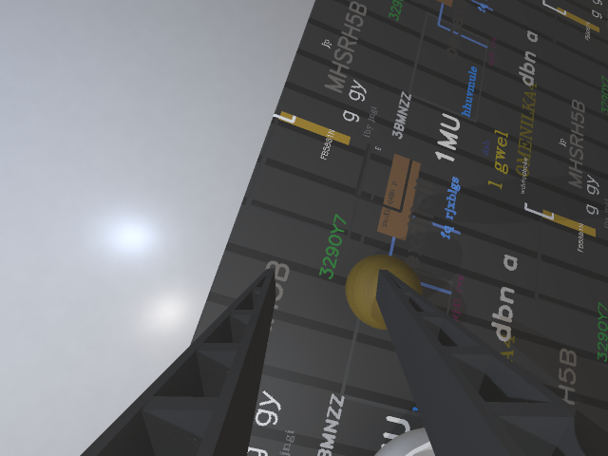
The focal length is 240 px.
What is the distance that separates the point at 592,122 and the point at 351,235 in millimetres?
421

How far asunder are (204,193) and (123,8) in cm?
88.9

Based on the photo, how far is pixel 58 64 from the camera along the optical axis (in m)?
0.941

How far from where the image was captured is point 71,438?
75.4 cm

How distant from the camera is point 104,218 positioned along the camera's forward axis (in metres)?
0.876

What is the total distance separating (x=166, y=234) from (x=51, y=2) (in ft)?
3.522

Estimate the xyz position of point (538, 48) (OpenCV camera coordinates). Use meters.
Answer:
(0.354, -0.271, 0.364)

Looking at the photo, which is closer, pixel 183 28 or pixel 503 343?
pixel 503 343

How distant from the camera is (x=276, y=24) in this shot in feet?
3.757

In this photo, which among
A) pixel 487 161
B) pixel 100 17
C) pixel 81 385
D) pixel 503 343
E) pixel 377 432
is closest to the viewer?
pixel 377 432

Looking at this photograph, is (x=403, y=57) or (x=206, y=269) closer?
(x=403, y=57)

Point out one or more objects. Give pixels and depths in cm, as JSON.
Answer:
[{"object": "ball", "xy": [367, 286], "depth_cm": 19.7}]

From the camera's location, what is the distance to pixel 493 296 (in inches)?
10.96

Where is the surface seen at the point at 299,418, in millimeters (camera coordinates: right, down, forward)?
(-4, 176, 222)

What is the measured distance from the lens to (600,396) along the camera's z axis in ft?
0.920

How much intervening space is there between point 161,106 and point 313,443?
1.186 meters

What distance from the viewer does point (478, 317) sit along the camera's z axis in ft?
0.888

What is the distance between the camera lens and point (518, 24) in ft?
1.199
